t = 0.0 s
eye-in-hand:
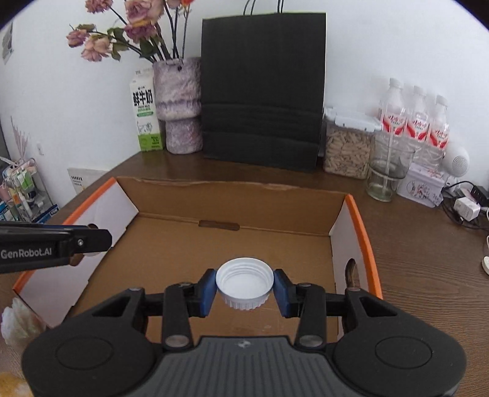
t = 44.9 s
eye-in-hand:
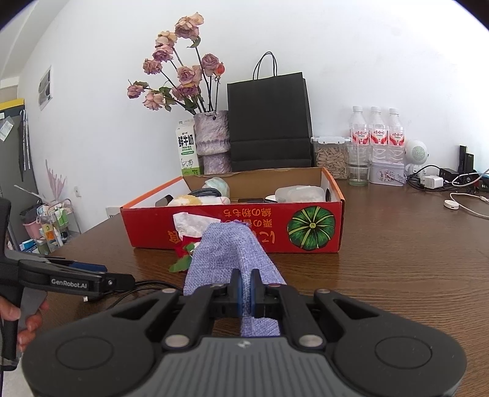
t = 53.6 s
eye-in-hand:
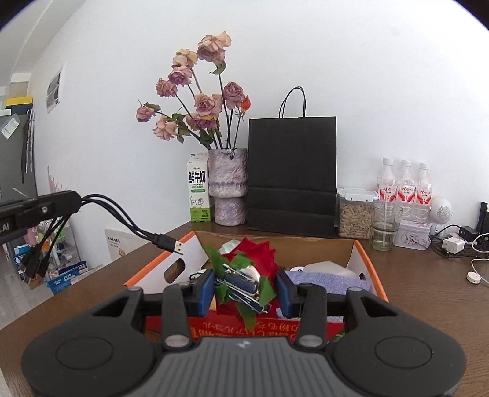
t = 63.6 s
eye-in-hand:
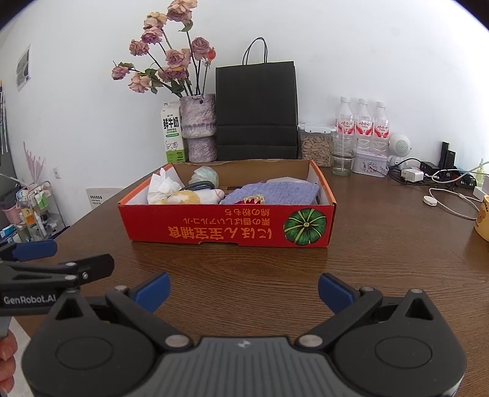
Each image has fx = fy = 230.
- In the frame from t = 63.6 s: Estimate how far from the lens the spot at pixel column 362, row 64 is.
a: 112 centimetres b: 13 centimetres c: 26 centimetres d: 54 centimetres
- d
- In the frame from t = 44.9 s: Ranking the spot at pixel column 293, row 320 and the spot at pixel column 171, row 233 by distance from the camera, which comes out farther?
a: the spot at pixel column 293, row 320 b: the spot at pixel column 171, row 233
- b
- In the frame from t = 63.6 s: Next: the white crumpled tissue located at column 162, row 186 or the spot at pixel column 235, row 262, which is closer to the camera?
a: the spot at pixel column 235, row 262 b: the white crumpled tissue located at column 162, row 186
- a
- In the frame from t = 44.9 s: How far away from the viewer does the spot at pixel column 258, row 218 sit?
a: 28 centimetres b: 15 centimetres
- a
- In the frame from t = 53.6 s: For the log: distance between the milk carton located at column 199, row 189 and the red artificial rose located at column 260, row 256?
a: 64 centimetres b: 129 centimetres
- a
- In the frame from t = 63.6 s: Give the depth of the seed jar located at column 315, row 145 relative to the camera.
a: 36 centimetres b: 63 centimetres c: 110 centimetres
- b
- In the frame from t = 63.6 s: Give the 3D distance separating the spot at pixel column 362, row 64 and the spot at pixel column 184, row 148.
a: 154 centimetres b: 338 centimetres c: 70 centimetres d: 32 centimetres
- c
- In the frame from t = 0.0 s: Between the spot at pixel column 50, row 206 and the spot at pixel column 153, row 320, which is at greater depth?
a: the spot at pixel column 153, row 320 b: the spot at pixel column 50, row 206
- b
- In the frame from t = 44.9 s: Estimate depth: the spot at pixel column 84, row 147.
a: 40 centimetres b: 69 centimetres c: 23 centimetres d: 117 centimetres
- d
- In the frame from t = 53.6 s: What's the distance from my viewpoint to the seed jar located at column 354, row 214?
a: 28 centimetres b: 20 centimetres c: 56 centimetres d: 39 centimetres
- c
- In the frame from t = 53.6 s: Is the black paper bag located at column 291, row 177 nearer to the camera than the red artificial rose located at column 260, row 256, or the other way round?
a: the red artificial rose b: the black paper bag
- a
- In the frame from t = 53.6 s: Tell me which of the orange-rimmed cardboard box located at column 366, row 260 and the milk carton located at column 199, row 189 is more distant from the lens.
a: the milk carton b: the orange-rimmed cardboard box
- a
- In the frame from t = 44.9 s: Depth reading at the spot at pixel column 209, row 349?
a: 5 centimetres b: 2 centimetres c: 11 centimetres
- a
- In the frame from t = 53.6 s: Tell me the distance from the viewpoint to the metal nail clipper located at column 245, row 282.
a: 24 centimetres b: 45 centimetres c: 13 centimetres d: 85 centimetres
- c
